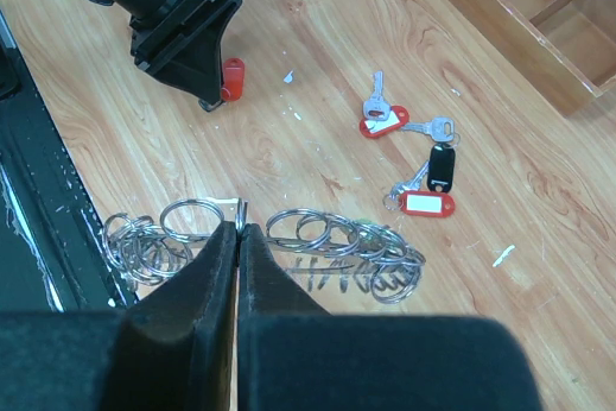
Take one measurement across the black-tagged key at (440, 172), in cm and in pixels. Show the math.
Physical size ≈ 4.5 cm
Opposite edges: (438, 192), (444, 143)
Size in pixels = √((444 - 438)² + (192 - 143)²) = 49 px
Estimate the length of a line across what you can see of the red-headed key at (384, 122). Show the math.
Physical size ≈ 4.9 cm
Opposite edges: (361, 133), (407, 112)
Size in pixels = √((407 - 361)² + (133 - 112)²) = 51 px
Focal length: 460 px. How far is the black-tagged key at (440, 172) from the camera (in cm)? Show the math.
Depth = focal length × physical size / size in pixels = 460 × 4.5 / 49 = 42.2 cm
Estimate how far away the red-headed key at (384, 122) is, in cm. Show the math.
Depth = focal length × physical size / size in pixels = 460 × 4.9 / 51 = 44.2 cm
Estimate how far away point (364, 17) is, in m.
0.469
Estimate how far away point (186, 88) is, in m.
0.414
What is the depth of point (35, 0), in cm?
51.0
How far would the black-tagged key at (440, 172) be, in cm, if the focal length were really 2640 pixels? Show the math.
Depth = focal length × physical size / size in pixels = 2640 × 4.5 / 49 = 242.4 cm
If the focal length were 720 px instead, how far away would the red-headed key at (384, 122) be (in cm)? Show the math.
Depth = focal length × physical size / size in pixels = 720 × 4.9 / 51 = 69.2 cm
